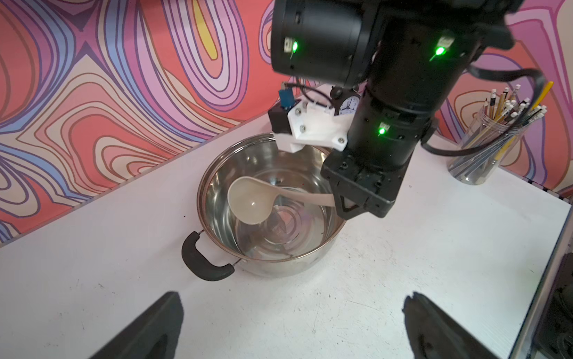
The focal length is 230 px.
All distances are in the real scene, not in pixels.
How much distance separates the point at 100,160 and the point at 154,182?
0.397 feet

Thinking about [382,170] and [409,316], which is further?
[382,170]

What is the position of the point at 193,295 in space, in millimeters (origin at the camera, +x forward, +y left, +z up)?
(404, 156, -183)

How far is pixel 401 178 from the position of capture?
0.20 metres

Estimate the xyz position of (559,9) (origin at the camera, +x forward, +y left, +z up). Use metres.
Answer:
(0.407, -0.506, 0.294)

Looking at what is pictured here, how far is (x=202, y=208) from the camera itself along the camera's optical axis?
37.1 cm

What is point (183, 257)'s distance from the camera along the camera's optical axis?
1.044ft

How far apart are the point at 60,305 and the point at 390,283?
557 millimetres

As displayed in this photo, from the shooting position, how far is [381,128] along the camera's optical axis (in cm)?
17.3

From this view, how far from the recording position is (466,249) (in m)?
0.42

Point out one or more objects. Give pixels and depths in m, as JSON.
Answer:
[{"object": "table", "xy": [67, 295], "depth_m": 0.416}]

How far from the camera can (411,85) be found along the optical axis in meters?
0.15

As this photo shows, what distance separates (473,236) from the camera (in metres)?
0.44

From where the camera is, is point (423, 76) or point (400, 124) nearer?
point (423, 76)

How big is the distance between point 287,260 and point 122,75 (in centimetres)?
49.4

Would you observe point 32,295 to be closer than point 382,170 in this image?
No

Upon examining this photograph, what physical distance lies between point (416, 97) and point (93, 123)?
611 millimetres

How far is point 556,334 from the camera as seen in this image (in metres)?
0.33
